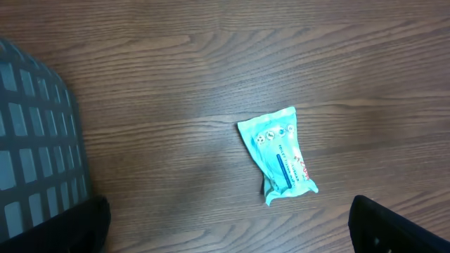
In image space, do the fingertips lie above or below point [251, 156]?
below
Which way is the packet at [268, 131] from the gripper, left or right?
right
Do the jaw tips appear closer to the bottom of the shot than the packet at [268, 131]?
yes
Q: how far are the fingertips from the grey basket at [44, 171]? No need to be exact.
19 cm
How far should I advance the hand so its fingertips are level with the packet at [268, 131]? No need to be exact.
22 cm
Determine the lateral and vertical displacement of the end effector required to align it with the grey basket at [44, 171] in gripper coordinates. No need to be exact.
16 cm left / 5 cm down
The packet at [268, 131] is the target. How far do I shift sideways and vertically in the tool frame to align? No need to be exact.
6 cm right / 8 cm down
